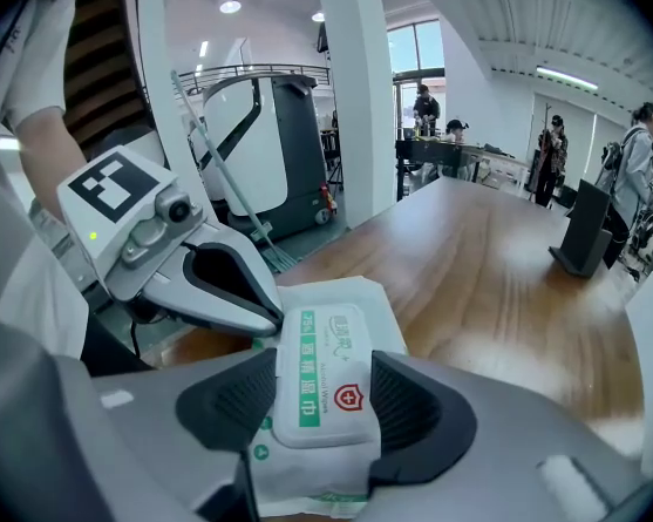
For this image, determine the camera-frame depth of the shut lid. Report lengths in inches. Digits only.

3.7

